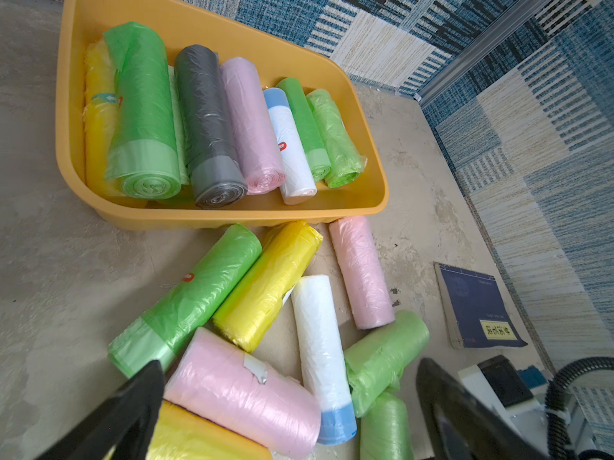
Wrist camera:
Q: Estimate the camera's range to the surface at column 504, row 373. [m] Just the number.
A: 0.250
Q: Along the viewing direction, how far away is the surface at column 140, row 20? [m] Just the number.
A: 0.260
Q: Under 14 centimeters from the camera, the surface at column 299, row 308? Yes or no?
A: no
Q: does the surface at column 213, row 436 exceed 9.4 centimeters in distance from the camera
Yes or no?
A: yes
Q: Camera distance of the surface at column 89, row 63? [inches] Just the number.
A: 8.9
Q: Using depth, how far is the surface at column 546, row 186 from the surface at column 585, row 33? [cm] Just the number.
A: 26.3
